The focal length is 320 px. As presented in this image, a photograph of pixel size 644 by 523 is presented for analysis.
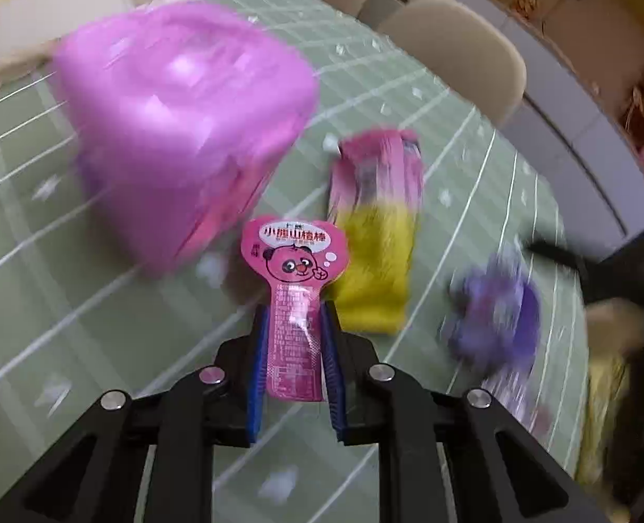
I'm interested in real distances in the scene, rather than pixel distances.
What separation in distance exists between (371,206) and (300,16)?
0.340m

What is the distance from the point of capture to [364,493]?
127 mm

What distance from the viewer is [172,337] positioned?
0.414ft

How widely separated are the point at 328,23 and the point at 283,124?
39.9 cm

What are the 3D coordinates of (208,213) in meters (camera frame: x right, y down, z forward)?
(-0.039, -0.016, 0.103)

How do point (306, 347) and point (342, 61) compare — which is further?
point (342, 61)

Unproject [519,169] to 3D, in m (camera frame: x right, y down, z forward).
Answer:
(0.283, -0.123, 0.378)

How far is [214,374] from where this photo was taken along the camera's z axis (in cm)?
7.9

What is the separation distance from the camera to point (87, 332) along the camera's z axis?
0.109 meters

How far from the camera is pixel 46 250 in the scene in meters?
0.112

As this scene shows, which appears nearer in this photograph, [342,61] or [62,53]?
[62,53]

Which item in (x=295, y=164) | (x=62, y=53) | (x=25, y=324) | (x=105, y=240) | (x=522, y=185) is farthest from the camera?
(x=522, y=185)

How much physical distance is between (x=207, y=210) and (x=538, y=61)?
1.111m

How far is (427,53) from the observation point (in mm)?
660

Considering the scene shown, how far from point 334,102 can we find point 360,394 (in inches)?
9.74

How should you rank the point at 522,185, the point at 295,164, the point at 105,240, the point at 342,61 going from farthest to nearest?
the point at 522,185, the point at 342,61, the point at 295,164, the point at 105,240

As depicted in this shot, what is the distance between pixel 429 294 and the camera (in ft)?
0.649

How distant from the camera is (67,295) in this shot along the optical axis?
0.110m

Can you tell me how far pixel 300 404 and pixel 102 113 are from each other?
0.135 m

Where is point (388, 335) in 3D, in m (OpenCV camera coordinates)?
(0.037, 0.041, 0.172)

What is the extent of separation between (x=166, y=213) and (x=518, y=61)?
0.860 meters

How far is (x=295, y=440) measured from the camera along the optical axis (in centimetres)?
12.8

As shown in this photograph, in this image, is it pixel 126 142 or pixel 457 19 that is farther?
pixel 457 19
